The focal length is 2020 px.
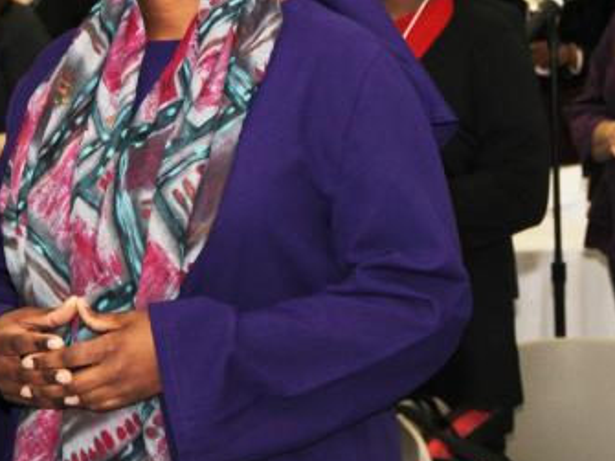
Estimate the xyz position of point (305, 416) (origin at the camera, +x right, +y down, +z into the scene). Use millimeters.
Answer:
(-2, 192, 2106)

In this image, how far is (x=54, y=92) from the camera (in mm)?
2348

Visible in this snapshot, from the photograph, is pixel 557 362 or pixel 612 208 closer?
pixel 557 362

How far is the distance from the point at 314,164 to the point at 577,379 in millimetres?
2287

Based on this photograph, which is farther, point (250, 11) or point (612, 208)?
point (612, 208)

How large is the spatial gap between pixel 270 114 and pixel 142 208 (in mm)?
171

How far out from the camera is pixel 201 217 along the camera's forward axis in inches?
84.4

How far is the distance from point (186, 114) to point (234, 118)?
0.05 meters

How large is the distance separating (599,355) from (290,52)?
7.46 feet

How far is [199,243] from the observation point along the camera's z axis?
215cm

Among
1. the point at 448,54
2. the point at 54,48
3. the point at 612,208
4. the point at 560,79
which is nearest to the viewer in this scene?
the point at 54,48

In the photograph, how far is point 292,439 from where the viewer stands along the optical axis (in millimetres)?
2107

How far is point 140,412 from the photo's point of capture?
218 centimetres

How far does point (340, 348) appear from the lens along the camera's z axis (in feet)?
6.86

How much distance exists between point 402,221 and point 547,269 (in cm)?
406

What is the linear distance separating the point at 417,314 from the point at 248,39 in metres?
0.35

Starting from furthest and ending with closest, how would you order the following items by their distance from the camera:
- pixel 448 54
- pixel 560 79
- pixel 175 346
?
pixel 560 79 > pixel 448 54 > pixel 175 346

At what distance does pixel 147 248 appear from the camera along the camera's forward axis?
216cm

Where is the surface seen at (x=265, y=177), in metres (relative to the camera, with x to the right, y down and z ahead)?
(-0.05, -0.06, 2.16)

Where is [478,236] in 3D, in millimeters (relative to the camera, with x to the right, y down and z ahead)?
(368, 12, 4369)

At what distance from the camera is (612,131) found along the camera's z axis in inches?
212

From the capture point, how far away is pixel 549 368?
4.35 meters

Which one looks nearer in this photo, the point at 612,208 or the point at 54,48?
the point at 54,48
